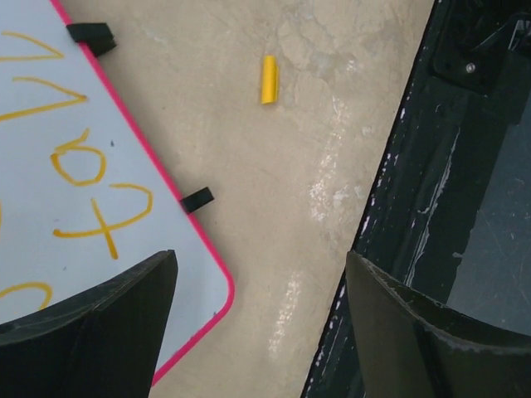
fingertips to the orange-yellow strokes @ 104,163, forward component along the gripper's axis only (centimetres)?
11.3 cm
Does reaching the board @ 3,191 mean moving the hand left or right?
Left
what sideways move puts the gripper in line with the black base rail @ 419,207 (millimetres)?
148 mm right
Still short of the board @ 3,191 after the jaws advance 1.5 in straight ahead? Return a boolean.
True
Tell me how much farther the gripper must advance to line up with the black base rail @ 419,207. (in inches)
5.9 in
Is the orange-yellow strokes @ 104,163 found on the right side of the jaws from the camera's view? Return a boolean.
False
